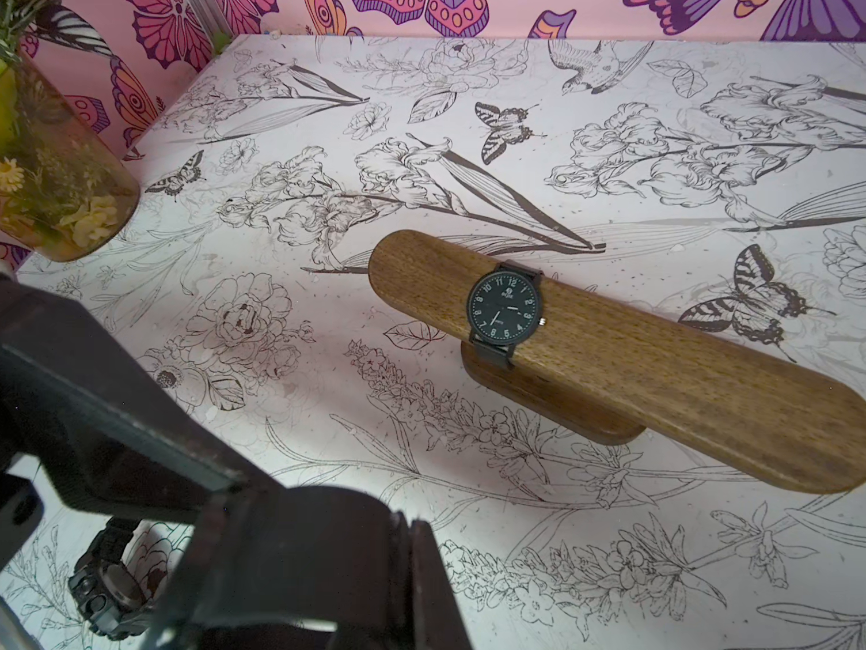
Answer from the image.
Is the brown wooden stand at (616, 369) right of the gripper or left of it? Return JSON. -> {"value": "right"}
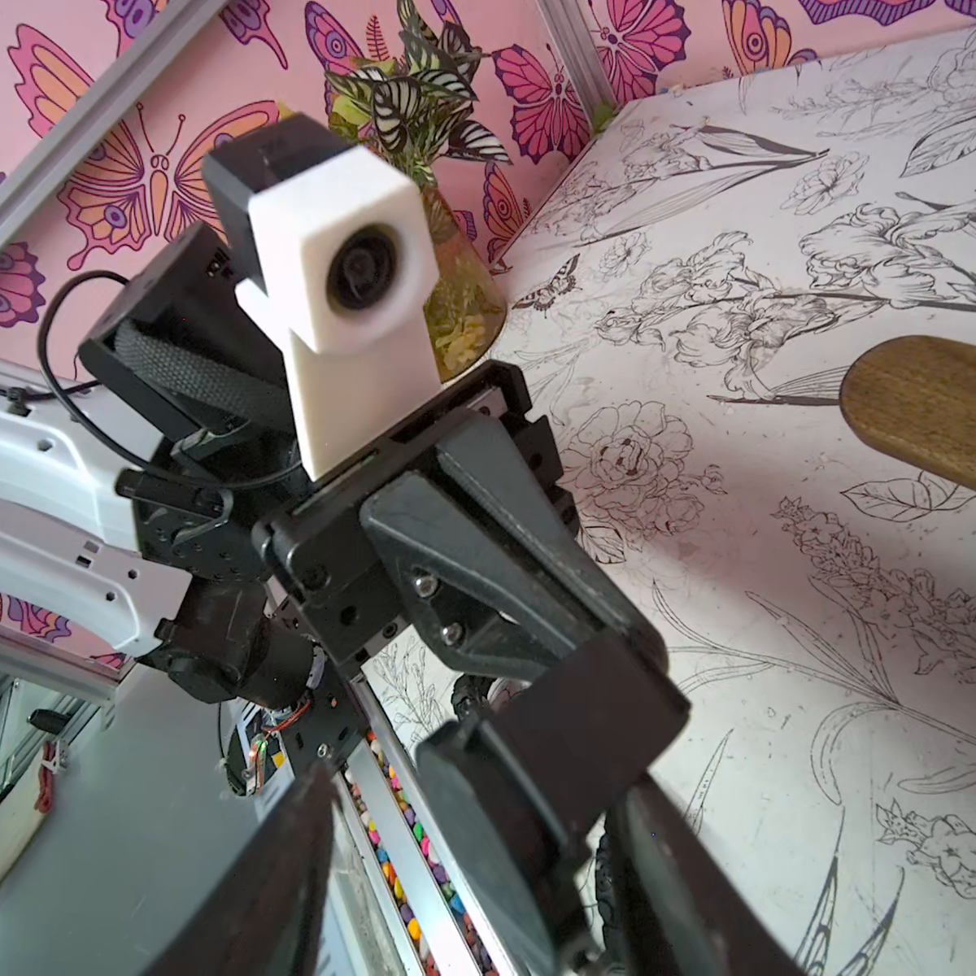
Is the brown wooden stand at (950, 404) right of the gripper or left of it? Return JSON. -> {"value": "right"}
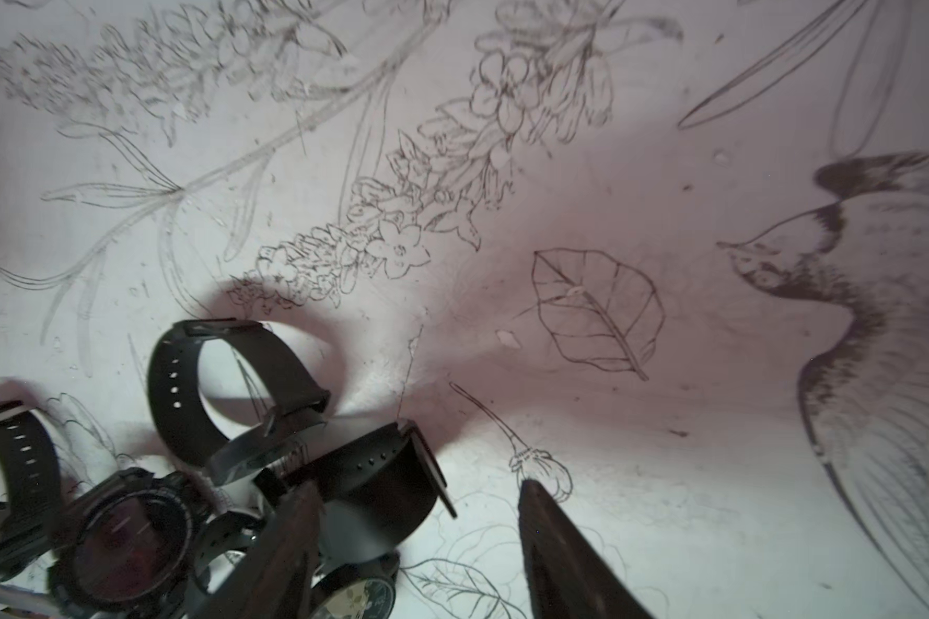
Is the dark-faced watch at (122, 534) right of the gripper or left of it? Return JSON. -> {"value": "left"}
